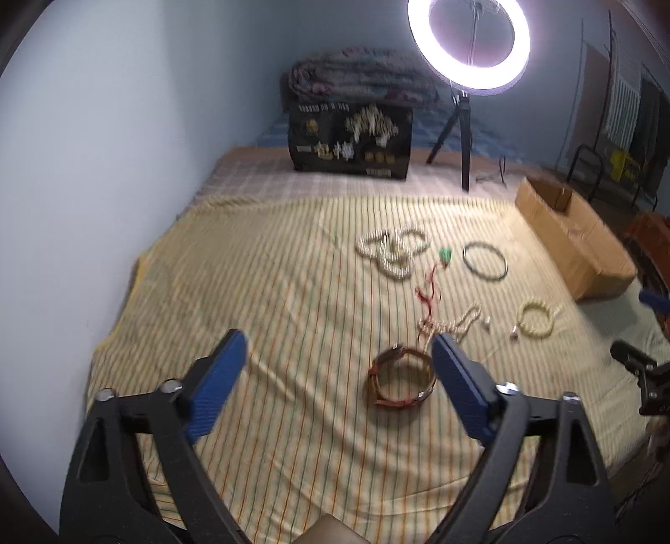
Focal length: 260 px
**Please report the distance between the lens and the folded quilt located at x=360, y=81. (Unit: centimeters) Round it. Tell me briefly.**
Depth: 96 centimetres.

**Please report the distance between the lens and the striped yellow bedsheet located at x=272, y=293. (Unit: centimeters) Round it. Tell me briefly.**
Depth: 28 centimetres.

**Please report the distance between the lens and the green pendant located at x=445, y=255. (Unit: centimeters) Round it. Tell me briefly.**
Depth: 32 centimetres.

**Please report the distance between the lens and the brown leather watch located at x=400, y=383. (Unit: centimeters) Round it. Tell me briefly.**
Depth: 21 centimetres.

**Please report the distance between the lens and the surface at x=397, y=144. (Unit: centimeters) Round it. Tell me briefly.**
Depth: 43 centimetres.

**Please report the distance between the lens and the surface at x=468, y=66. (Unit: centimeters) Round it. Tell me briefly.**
Depth: 33 centimetres.

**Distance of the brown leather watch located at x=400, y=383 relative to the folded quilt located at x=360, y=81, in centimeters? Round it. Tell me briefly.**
Approximately 121 centimetres.

